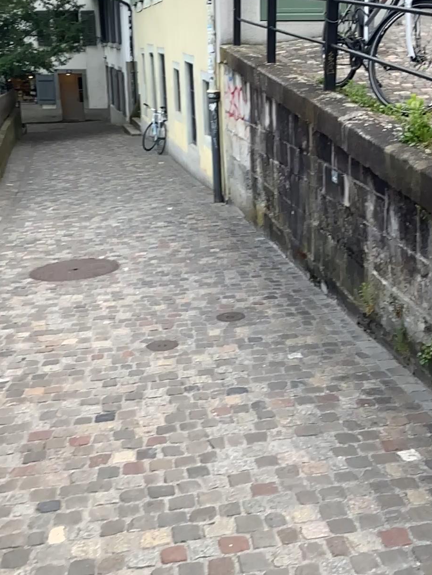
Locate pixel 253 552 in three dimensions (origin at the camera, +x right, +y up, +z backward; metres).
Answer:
(0.13, -0.86, -2.56)

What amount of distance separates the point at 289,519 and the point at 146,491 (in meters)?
0.57

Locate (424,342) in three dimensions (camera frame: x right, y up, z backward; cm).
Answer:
(104, -27, -375)

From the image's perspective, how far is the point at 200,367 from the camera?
4.13 metres

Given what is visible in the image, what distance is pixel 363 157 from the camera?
403cm

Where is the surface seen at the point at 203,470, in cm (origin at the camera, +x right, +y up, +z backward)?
(-4, -72, -308)

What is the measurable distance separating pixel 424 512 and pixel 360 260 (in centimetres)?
214

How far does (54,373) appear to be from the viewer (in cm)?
417

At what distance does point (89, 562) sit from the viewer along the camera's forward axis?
2579mm

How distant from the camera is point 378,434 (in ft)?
10.7

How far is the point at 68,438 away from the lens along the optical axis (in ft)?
11.3

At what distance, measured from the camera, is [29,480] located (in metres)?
3.12

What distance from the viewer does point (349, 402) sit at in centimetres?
360

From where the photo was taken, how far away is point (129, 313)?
200 inches
